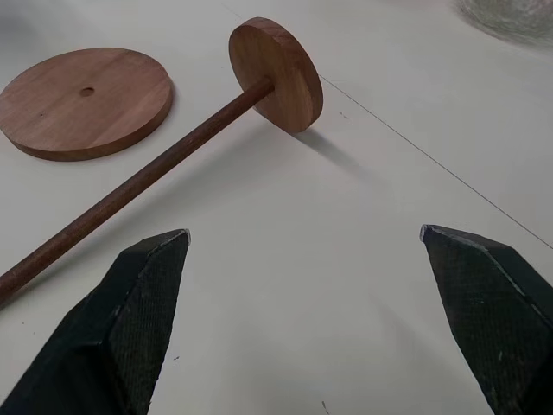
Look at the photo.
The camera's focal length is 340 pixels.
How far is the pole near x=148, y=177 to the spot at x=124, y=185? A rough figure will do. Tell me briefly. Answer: approx 14 millimeters
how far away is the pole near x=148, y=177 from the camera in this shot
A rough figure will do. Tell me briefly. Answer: 211 millimeters, roughly.
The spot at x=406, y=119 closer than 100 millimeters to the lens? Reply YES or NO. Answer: NO
